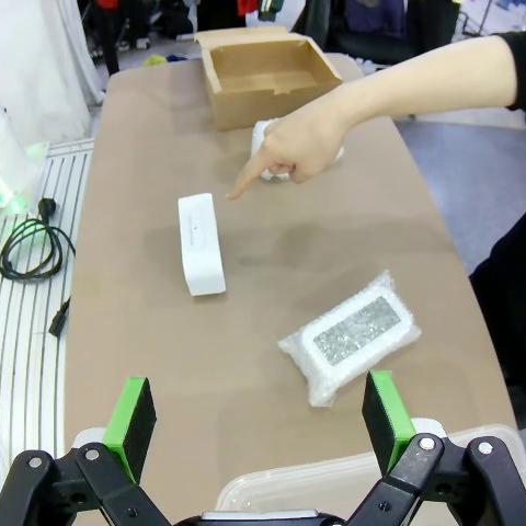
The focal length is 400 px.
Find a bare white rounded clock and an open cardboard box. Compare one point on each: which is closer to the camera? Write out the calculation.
Bare white rounded clock: at (199, 244), depth ≈ 50.0 cm
Open cardboard box: at (265, 75), depth ≈ 82.0 cm
Comparison: 50.0 < 82.0
Closer to the camera: bare white rounded clock
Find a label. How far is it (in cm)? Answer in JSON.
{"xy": [350, 339], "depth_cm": 45.1}
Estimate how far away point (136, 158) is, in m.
0.686
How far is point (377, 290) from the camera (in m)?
0.486
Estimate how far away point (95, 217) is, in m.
0.616
